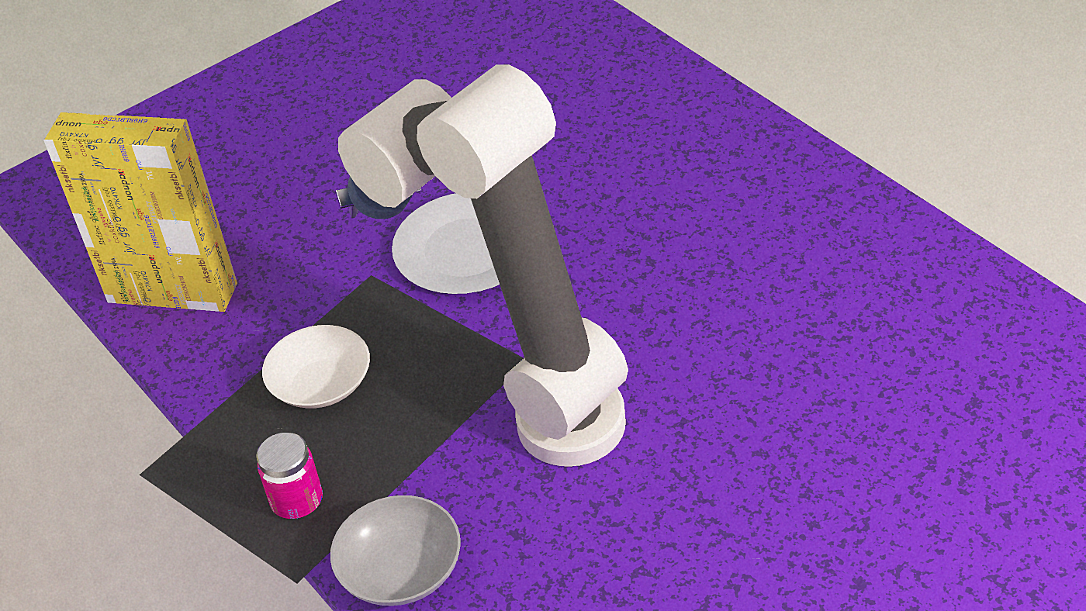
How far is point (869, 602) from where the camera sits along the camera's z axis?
1.852 metres

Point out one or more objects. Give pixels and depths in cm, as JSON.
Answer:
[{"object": "box", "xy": [143, 209], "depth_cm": 214.8}, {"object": "bowl", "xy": [396, 550], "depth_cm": 195.5}]

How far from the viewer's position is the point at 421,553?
1948 mm

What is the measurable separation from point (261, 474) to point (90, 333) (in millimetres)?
1674

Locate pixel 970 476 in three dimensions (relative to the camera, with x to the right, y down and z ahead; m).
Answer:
(0.502, 0.201, 1.960)

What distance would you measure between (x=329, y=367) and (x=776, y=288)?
596 mm

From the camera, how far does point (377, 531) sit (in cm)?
196.6

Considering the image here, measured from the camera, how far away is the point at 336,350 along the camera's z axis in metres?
2.177

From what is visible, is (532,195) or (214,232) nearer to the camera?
(532,195)

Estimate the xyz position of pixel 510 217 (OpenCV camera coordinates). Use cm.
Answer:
(-3.5, -9.6, 181.8)

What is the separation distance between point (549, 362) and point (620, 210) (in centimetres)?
45.4

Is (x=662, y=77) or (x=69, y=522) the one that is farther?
(x=69, y=522)

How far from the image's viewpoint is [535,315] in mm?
1901

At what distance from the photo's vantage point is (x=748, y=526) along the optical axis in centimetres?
193.8

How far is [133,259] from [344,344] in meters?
0.311

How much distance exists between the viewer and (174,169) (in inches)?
82.03

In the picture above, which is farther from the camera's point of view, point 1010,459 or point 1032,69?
point 1032,69

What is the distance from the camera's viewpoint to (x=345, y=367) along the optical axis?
216.6 centimetres
